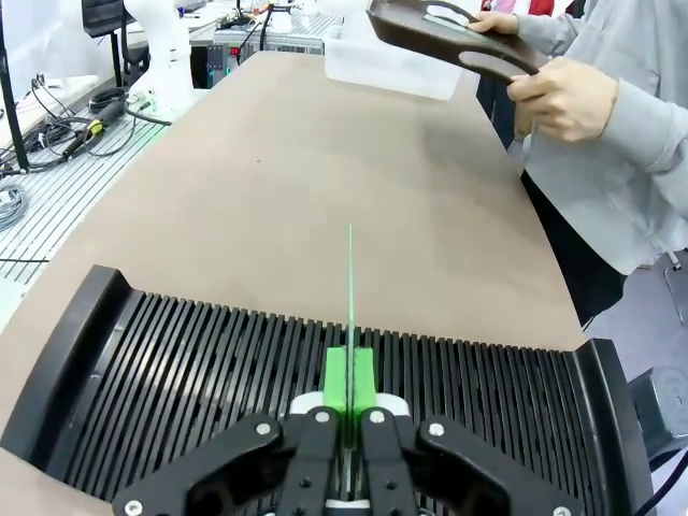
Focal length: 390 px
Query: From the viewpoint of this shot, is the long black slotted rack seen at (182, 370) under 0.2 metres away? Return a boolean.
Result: False
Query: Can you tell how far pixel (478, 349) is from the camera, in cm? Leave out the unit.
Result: 30.5
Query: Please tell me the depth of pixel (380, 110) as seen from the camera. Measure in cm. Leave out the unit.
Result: 69.9
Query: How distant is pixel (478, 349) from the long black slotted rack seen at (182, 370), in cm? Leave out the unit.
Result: 23.7
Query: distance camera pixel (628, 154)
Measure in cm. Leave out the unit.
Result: 31.6
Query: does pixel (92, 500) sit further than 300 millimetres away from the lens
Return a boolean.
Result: False
